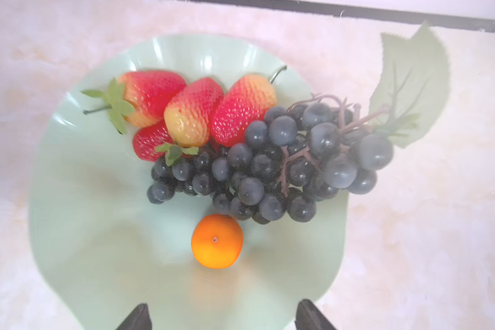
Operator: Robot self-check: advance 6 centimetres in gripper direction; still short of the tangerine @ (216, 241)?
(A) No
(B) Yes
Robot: (B) Yes
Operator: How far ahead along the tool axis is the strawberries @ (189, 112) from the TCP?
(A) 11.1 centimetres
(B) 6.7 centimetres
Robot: (A) 11.1 centimetres
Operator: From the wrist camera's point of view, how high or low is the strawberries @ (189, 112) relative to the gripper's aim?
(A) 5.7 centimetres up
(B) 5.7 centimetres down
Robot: (A) 5.7 centimetres up
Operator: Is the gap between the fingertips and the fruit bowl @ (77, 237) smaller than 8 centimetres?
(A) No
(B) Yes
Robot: (A) No
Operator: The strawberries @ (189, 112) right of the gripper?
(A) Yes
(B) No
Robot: (B) No
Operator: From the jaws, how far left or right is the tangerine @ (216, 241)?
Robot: 0.3 centimetres left.
